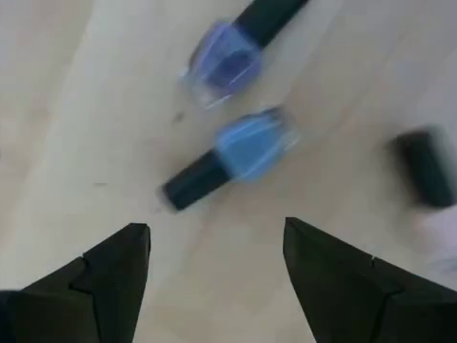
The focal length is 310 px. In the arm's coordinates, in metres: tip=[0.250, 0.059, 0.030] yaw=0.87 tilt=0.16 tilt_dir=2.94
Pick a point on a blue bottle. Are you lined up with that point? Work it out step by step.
Blue bottle: pixel (236, 159)
Spot straight below the gripper: (213, 195)
Gap right in the image ≈ 0.009 m
Gap up in the image ≈ 0.021 m
Image right, in the arm's axes = (cos(yaw), sin(yaw)) = (cos(0.87), sin(0.87)) = (0.645, 0.764)
Image up, in the arm's axes = (-sin(yaw), cos(yaw)) = (-0.764, 0.645)
Move = gap right · image right + gap up · image up = 0.009 · (0.645, 0.764) + 0.021 · (-0.764, 0.645) = (-0.010, 0.020) m
New position = tip + move = (0.250, 0.059) + (-0.010, 0.020) = (0.240, 0.079) m
Length of the move = √((-0.010)² + 0.020²) = 0.022 m
Lined up (within 0.02 m)? 0.022 ≥ 0.02, so no
